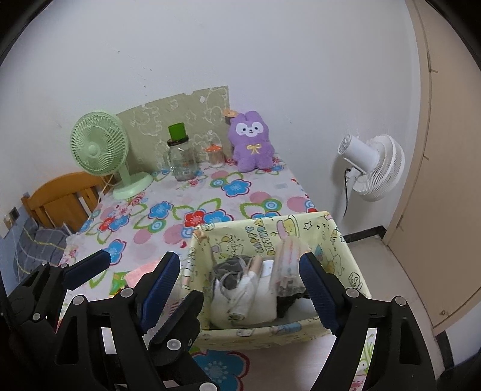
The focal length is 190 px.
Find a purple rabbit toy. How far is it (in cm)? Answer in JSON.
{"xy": [248, 130], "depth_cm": 56.4}
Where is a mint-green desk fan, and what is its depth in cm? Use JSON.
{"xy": [99, 141], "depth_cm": 39.2}
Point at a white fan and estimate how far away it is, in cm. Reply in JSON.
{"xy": [378, 162], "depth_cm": 53.5}
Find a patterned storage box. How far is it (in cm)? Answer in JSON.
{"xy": [218, 241], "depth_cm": 26.5}
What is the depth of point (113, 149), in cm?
42.8
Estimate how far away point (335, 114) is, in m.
0.625
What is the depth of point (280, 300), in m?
0.210
